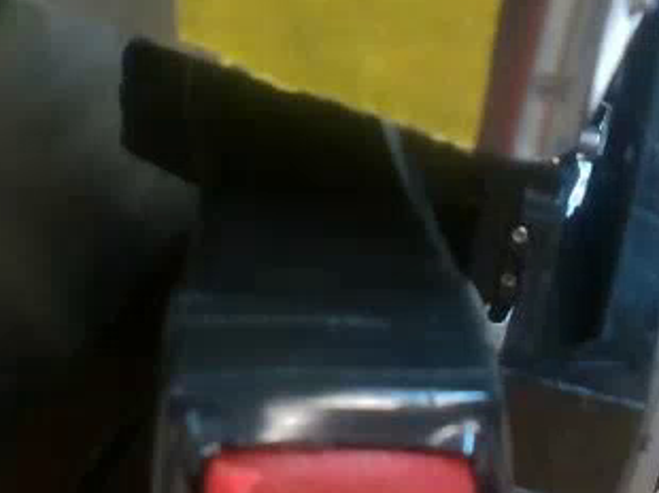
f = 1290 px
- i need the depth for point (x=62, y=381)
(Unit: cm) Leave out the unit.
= 30.2
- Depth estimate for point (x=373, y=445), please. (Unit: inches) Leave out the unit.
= 3.9
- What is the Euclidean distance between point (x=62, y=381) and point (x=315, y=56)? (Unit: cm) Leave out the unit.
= 21.8
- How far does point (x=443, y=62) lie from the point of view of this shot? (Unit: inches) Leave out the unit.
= 3.7
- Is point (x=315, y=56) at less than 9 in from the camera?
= yes
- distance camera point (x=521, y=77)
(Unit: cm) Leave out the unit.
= 9.2
